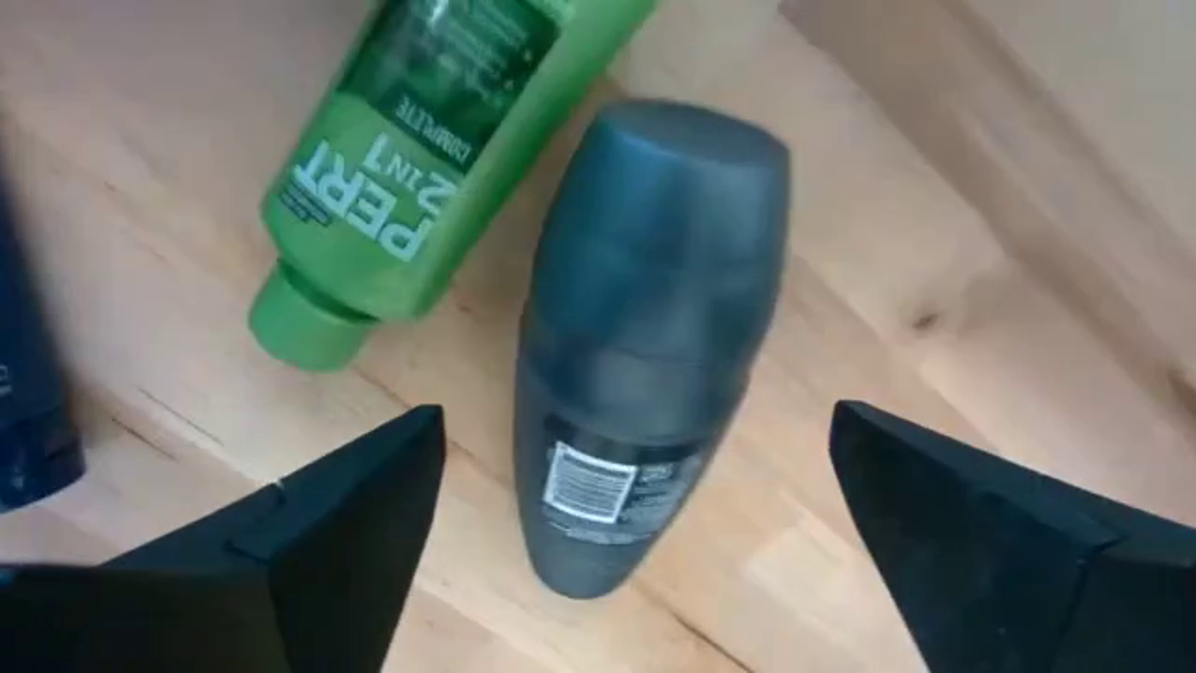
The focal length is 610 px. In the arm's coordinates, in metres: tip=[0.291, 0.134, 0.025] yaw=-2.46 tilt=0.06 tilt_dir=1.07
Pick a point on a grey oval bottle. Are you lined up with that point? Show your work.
Grey oval bottle: pixel (645, 337)
Going straight down, the gripper lands at: (653, 427)
Gap right in the image ≈ -0.002 m
Gap up in the image ≈ 0.018 m
Image right, in the arm's axes = (cos(yaw), sin(yaw)) = (cos(-2.46), sin(-2.46)) = (-0.777, -0.630)
Image up, in the arm's axes = (-sin(yaw), cos(yaw)) = (0.630, -0.777)
Move = gap right × image right + gap up × image up = -0.002 × (-0.777, -0.630) + 0.018 × (0.630, -0.777) = (0.013, -0.013) m
Goal = tip + move = (0.291, 0.134) + (0.013, -0.013) = (0.304, 0.121) m
Distance to move = √(0.013² + (-0.013)²) = 0.018 m
Lined up (within 0.02 m)? 0.018 < 0.02, so yes
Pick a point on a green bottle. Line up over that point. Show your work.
Green bottle: pixel (438, 152)
Going straight down, the gripper lands at: (653, 427)
Gap right in the image ≈ -0.036 m
Gap up in the image ≈ 0.049 m
Image right, in the arm's axes = (cos(yaw), sin(yaw)) = (cos(-2.46), sin(-2.46)) = (-0.777, -0.630)
Image up, in the arm's axes = (-sin(yaw), cos(yaw)) = (0.630, -0.777)
Move = gap right × image right + gap up × image up = -0.036 × (-0.777, -0.630) + 0.049 × (0.630, -0.777) = (0.059, -0.015) m
Goal = tip + move = (0.291, 0.134) + (0.059, -0.015) = (0.350, 0.119) m
Distance to move = √(0.059² + (-0.015)²) = 0.061 m
Lined up before the move (within 0.02 m)? 0.061 ≥ 0.02, so no
